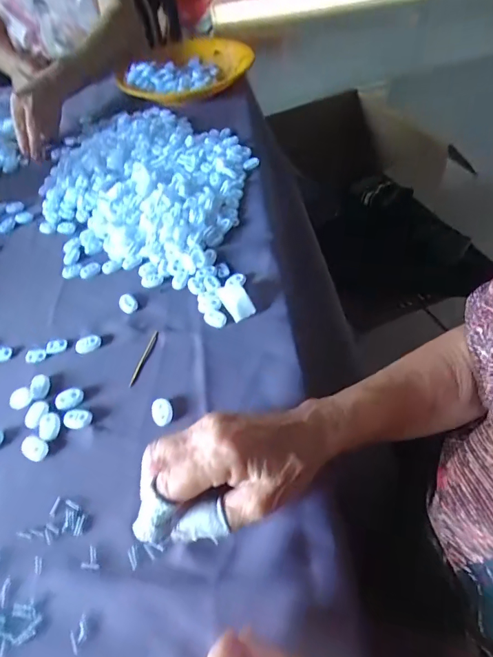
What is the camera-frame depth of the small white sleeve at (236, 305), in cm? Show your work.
Opposite edges: (227, 285), (245, 318)
True size parallel to the image plane ≈ 3.7 cm
Size in pixels = √((245 - 227)² + (318 - 285)²) = 38 px
Focal length ≈ 410 px
Depth = focal length · true size / size in pixels = 410 · 3.7 / 38 = 39.9 cm
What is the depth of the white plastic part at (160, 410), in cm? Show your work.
Opposite edges: (162, 398), (162, 427)
True size parallel to the image plane ≈ 2.4 cm
Size in pixels = 427 - 398 = 29 px
Depth = focal length · true size / size in pixels = 410 · 2.4 / 29 = 33.9 cm
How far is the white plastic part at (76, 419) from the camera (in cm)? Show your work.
Opposite edges: (62, 419), (92, 419)
True size parallel to the image plane ≈ 2.4 cm
Size in pixels = 92 - 62 = 30 px
Depth = focal length · true size / size in pixels = 410 · 2.4 / 30 = 32.8 cm
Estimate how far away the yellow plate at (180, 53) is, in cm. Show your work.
Opposite edges: (121, 91), (251, 48)
True size parallel to the image plane ≈ 24.2 cm
Size in pixels = √((251 - 121)² + (91 - 48)²) = 137 px
Depth = focal length · true size / size in pixels = 410 · 24.2 / 137 = 72.4 cm
